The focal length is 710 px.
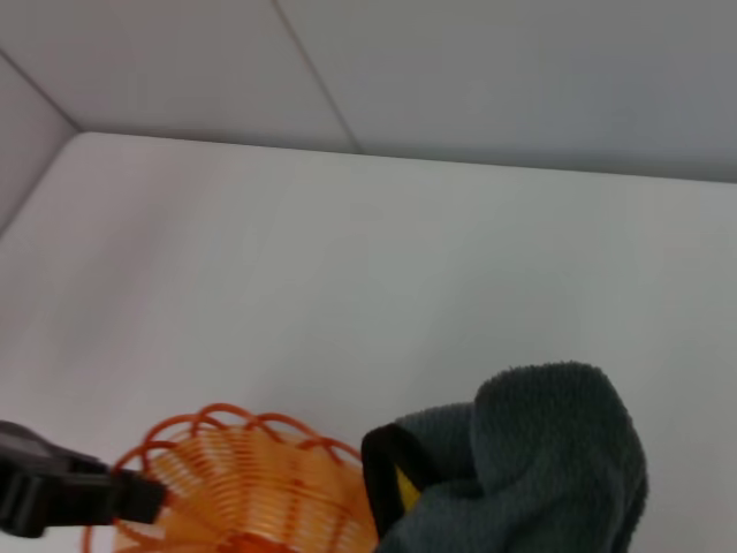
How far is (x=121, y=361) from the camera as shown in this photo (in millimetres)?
570

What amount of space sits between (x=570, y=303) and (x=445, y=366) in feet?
0.284

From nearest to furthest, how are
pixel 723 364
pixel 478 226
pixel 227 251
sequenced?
pixel 723 364 → pixel 478 226 → pixel 227 251

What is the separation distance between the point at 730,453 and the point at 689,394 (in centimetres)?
3.6

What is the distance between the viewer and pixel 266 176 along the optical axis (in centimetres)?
61.7

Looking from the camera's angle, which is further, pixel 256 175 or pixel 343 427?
pixel 256 175

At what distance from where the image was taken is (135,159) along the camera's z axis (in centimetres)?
71.2

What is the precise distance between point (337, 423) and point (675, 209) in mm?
259

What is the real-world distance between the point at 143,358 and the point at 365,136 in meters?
0.262

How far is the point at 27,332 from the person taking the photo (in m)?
0.633

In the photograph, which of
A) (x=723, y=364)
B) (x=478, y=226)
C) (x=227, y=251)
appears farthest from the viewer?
(x=227, y=251)

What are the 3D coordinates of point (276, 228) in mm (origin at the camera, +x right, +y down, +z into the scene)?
(-59, -34, 580)

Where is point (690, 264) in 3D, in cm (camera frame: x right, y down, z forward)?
(20.8, -0.3, 44.2)

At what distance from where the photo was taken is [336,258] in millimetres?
538

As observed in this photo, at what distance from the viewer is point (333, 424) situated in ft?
1.533

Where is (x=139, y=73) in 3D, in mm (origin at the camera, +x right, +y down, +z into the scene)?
(-199, -187, 682)

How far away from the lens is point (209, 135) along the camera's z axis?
728mm

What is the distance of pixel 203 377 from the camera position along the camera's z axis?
0.529m

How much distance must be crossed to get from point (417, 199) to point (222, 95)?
232 mm

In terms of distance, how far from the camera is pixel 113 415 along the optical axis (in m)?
0.544

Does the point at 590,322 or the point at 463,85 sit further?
the point at 463,85

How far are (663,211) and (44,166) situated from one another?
645mm

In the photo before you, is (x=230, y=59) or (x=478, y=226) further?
(x=230, y=59)
